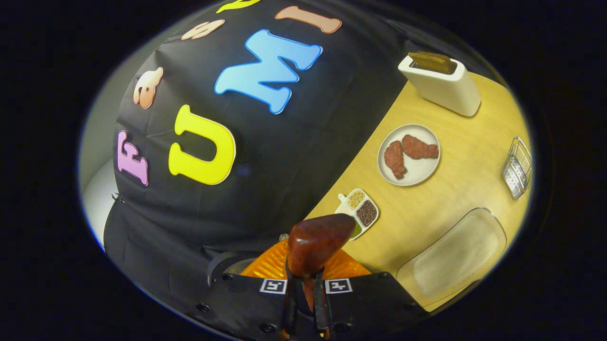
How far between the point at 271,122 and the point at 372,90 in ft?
1.600

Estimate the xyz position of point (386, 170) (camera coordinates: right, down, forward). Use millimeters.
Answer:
(272, -13, 442)

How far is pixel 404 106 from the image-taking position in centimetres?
43.7

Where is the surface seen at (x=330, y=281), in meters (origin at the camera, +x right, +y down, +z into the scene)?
(0.015, 0.070, 0.065)

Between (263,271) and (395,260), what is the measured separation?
0.392m

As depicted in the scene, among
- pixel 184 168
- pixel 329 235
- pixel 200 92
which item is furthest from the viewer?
pixel 184 168

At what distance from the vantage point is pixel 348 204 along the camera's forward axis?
531mm

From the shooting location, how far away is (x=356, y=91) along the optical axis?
53.2 centimetres

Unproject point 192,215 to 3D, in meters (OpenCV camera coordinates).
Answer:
(-0.612, 0.260, 0.639)

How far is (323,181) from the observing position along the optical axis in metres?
0.707

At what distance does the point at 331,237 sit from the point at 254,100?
580 mm

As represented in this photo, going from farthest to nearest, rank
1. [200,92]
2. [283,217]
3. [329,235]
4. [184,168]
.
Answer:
1. [283,217]
2. [184,168]
3. [200,92]
4. [329,235]

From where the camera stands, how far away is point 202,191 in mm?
598

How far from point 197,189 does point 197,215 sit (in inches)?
7.72

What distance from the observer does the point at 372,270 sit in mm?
327

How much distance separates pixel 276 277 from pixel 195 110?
0.669m

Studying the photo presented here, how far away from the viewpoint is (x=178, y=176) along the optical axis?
21.17 inches

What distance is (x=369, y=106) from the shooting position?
0.574 metres

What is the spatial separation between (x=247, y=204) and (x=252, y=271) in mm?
655

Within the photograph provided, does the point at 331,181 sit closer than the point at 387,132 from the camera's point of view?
No

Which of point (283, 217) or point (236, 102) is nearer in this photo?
point (236, 102)

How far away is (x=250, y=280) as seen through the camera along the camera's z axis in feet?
0.200

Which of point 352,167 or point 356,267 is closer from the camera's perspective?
point 356,267
